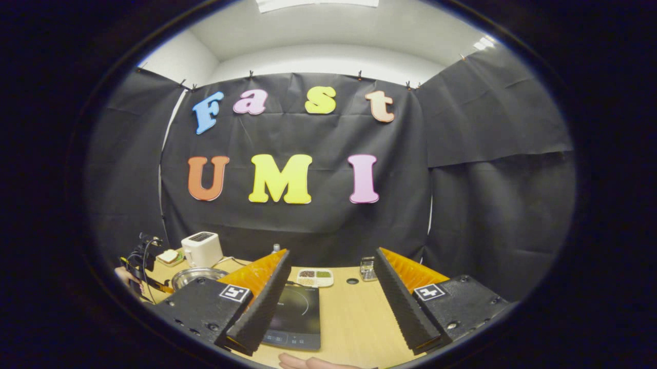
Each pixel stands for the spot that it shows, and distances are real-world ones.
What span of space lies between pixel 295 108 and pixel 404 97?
0.838 m

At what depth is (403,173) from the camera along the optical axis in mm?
950

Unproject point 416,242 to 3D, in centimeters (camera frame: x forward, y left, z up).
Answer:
(89.7, -54.3, -39.5)

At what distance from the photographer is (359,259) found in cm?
89.7

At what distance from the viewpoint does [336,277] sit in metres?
0.668

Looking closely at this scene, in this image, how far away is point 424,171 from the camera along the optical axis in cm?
94.0

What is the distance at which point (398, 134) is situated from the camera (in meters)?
0.966

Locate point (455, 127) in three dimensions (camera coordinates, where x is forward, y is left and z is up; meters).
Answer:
(0.686, -0.714, 0.392)

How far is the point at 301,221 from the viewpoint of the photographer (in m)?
0.905

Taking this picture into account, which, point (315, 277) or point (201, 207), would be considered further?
point (201, 207)

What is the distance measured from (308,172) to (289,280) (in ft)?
2.165

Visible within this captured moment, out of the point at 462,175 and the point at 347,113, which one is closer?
the point at 462,175

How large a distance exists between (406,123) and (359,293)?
3.854ft

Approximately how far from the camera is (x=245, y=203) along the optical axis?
87.1 centimetres

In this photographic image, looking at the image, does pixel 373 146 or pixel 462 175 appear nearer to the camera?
pixel 462 175

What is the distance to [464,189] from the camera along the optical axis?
2.145 feet

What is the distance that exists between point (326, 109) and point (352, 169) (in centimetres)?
50.3
